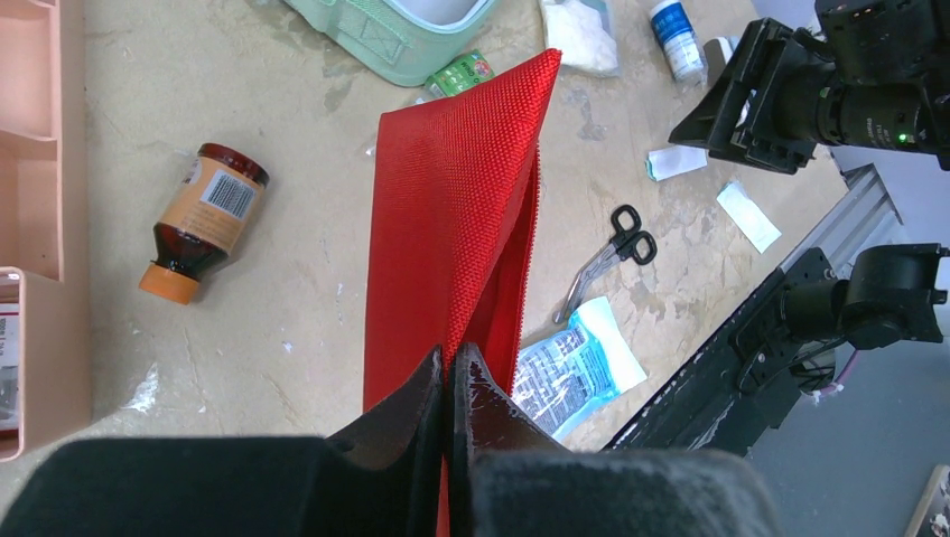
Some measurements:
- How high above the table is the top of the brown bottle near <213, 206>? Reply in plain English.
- Its top is 4.5 centimetres up.
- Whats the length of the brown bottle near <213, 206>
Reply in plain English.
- Somewhere around 9.7 centimetres.
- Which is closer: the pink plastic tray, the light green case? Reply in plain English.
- Going with the pink plastic tray.
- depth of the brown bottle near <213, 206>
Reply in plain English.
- Estimated at 28.9 centimetres.
